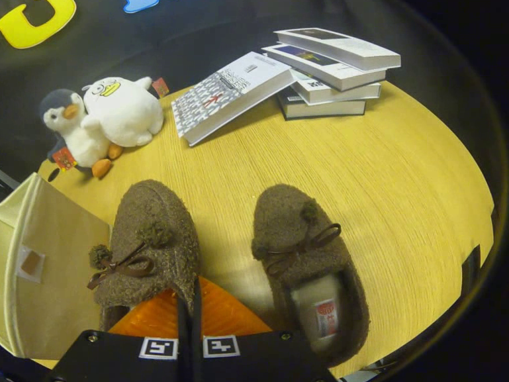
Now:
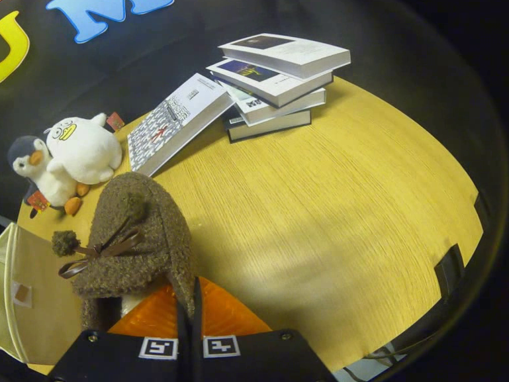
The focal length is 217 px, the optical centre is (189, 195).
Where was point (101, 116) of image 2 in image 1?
[146, 79]
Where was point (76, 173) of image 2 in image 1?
[112, 132]
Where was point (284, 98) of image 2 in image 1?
[347, 83]
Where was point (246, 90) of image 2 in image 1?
[305, 72]
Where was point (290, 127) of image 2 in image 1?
[344, 114]
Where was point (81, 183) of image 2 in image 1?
[115, 144]
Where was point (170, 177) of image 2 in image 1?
[219, 145]
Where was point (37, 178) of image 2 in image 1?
[67, 133]
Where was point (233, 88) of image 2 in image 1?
[292, 69]
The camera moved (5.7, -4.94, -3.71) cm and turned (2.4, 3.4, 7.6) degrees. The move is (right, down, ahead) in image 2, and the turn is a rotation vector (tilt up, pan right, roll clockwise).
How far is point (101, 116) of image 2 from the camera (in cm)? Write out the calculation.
Match in image 1: (146, 79)
Lens distortion: too large to triangulate
Depth ≈ 48.6 cm
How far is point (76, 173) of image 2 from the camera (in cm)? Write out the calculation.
Match in image 1: (112, 132)
Lens distortion: too large to triangulate
Depth ≈ 45.6 cm
